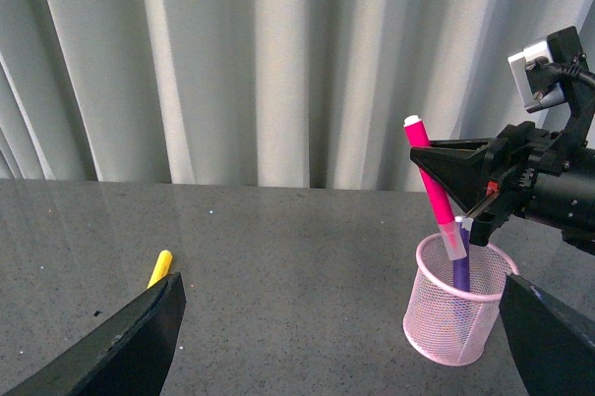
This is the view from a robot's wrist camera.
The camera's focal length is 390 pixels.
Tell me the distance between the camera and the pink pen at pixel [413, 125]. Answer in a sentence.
Seen from the camera, the pink pen at pixel [413, 125] lies at a depth of 11.4 inches.
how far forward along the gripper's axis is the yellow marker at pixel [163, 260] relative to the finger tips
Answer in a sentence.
The forward offset of the yellow marker at pixel [163, 260] from the gripper's fingertips along the approach axis is 11.6 inches.
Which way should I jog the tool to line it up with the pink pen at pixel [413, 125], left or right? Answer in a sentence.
With the gripper as reference, the pink pen at pixel [413, 125] sits to the right.
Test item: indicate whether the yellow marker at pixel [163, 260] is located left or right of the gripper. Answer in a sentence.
Compared with the jaws, the yellow marker at pixel [163, 260] is off to the left.
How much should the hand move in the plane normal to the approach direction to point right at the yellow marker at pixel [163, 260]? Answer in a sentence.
In the gripper frame, pointing the fingers straight at the yellow marker at pixel [163, 260] calls for a shift of 6.8 inches to the left and 8.6 inches down.
